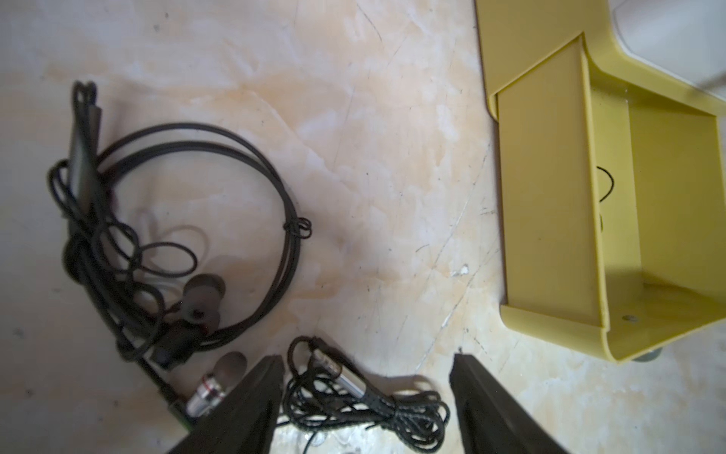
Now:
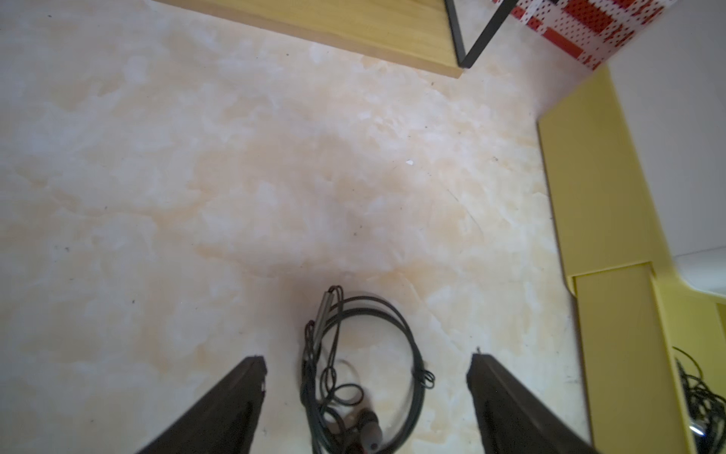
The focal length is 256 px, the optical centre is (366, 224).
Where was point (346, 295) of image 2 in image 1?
[149, 123]
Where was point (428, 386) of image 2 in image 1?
[303, 236]
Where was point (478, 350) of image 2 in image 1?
[377, 188]
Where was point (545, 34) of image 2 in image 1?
out of view
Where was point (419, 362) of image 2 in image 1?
[291, 210]
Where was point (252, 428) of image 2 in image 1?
on the gripper
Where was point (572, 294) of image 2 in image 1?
[493, 118]
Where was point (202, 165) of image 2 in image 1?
out of view
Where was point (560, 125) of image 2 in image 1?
out of view
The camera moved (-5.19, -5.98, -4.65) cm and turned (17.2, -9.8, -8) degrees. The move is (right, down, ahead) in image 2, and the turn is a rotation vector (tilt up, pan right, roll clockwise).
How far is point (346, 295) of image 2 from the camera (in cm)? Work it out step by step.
Same point in image 1: (149, 123)
Lens distortion: small
With the camera's turn undone = (149, 123) rotated by (-17.2, 9.8, 8) degrees = (236, 190)
Disparity in x = 236 - 346 = -110 px
Pixels from centre = 236 - 366 = -130 px
Depth = (focal length * move right - pixels from centre * move ahead) / disparity = (256 * (-5.19) - (-130) * (-4.65)) / (-110) = (-1328.64 - 604.5) / (-110) = -1933.14 / (-110) = 17.6 cm
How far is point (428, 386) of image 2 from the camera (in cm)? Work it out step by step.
Same point in image 1: (303, 236)
Lens distortion: small, but non-square pixels can throw off triangulation
Estimated depth: about 17.0 cm
